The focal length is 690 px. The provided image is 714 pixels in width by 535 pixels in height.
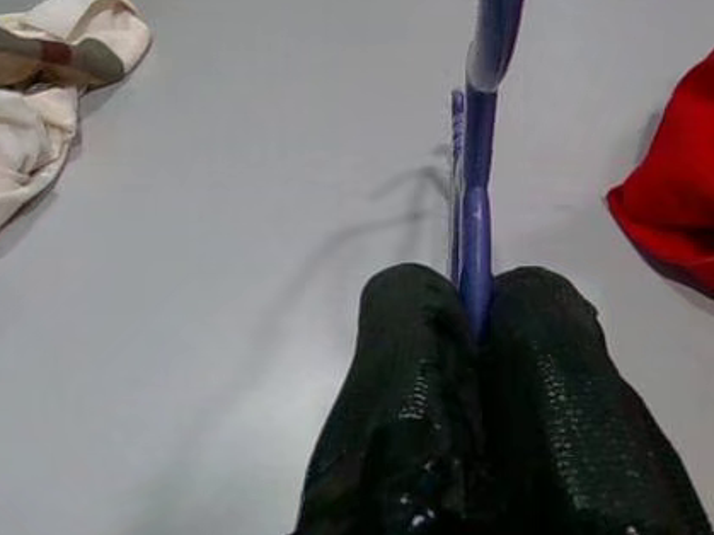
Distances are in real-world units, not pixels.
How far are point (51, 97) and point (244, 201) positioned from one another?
142mm

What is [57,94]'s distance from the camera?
14.70 inches

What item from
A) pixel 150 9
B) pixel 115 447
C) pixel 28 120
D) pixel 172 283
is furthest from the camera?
pixel 150 9

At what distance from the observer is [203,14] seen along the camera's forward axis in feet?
1.620

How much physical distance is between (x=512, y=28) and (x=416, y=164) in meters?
0.229

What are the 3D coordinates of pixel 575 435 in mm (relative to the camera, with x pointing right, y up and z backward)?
(20, -15, -62)

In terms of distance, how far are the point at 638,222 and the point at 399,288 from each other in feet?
0.617

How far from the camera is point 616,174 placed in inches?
10.98

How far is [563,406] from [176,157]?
1.008 feet

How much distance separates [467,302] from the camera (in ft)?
0.302

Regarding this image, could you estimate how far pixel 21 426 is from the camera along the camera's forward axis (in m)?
0.228

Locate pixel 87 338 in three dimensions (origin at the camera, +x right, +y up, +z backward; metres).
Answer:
(-0.095, -0.025, -0.254)

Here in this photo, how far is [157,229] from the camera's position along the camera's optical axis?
29.9 cm

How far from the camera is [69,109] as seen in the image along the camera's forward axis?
372 millimetres

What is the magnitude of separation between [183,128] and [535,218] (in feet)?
0.653

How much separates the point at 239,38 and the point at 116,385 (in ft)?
0.950

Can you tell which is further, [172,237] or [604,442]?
[172,237]

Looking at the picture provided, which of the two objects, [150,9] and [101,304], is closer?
[101,304]

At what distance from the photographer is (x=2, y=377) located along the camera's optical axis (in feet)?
0.807

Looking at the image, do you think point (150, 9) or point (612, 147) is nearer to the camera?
point (612, 147)

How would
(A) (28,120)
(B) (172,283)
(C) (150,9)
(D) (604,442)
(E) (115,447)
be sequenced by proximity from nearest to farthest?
(D) (604,442) → (E) (115,447) → (B) (172,283) → (A) (28,120) → (C) (150,9)

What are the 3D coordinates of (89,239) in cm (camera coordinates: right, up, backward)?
(-11.4, 1.2, -30.2)

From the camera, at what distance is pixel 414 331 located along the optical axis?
75 mm
